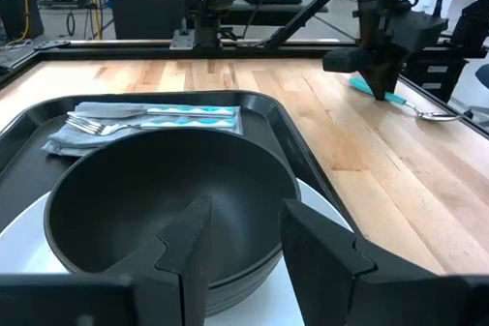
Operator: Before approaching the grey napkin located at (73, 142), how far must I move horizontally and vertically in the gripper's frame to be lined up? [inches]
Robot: Move 7.0 in to the left and 2.1 in down.
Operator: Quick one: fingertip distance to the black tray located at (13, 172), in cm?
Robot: I estimate 34.1 cm.
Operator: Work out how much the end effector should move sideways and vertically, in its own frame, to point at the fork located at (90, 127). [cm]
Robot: In gripper coordinates, pointing the fingers straight at the fork located at (90, 127) calls for a shift of 16.8 cm to the left and 4.4 cm down.
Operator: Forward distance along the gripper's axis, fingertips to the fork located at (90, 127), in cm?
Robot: Something like 27.4 cm.
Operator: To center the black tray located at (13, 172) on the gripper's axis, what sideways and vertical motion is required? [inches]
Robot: In the gripper's frame, pointing the fingers straight at the black tray located at (13, 172) calls for a shift of 9.5 in to the left and 3.3 in down.
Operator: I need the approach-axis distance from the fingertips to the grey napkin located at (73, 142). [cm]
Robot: I'd say 24.6 cm.
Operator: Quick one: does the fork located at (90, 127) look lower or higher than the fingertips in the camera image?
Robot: The fork located at (90, 127) is higher in the camera image.
